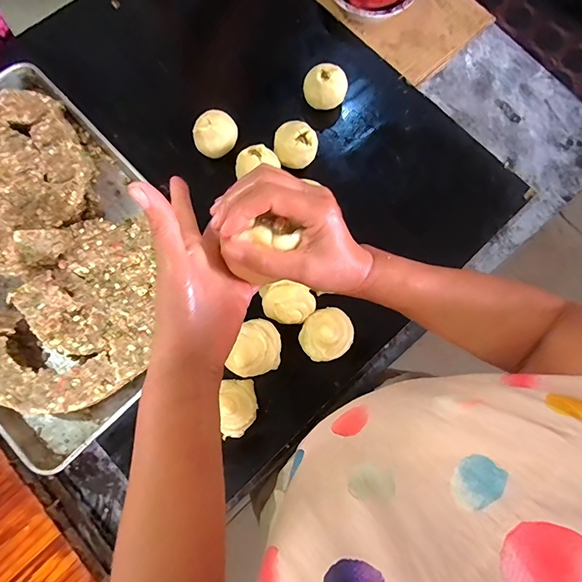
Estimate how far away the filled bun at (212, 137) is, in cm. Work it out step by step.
Edge pixels: (215, 109), (215, 159)
Actual span ≈ 8.9 cm
Span in the image = 159 - 109 = 50 px
Focal length ≈ 380 px
Distance from the camera = focal length · actual span / span in the image = 380 · 8.9 / 50 = 67.6 cm
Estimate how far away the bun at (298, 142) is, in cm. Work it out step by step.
Edge pixels: (295, 120), (295, 169)
Actual span ≈ 8.7 cm
Span in the image = 169 - 120 = 49 px
Distance from the camera = focal length · actual span / span in the image = 380 · 8.7 / 49 = 67.5 cm
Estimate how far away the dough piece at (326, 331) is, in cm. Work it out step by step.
Edge pixels: (298, 335), (354, 335)
Actual span ≈ 9.0 cm
Span in the image = 354 - 298 = 56 px
Distance from the camera = focal length · actual span / span in the image = 380 · 9.0 / 56 = 61.1 cm
